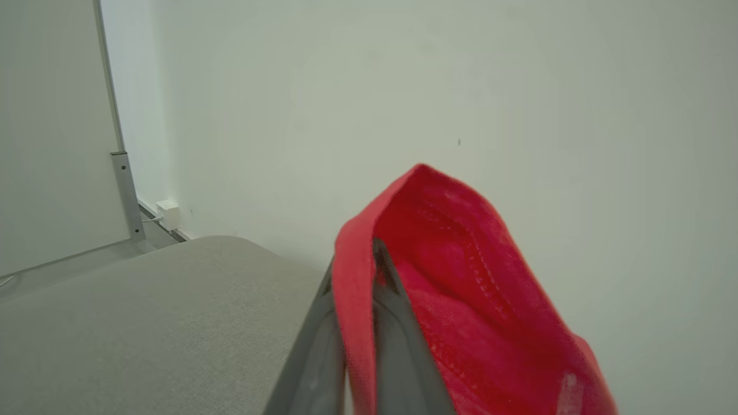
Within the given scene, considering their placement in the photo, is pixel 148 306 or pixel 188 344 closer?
pixel 188 344

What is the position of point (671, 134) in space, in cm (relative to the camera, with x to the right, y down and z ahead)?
(32.2, -7.9, 32.2)

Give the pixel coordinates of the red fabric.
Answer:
(474, 317)

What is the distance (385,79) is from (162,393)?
516 mm

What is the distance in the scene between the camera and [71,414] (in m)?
0.261

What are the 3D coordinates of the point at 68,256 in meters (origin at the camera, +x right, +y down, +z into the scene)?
(-0.849, 0.138, 0.849)

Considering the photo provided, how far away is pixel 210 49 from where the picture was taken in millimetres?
789

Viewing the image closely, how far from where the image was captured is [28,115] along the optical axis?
28.76 inches

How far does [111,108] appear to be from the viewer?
86.3 cm

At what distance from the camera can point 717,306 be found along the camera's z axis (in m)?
0.313

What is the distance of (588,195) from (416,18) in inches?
13.52

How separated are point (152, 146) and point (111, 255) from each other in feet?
1.261

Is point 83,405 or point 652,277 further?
point 652,277

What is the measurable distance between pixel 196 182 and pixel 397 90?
0.759 metres

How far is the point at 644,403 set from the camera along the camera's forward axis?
1.205 feet

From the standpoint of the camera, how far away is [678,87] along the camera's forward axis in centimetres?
31.4

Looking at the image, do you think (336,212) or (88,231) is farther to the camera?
(88,231)

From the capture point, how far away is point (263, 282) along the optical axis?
476 mm
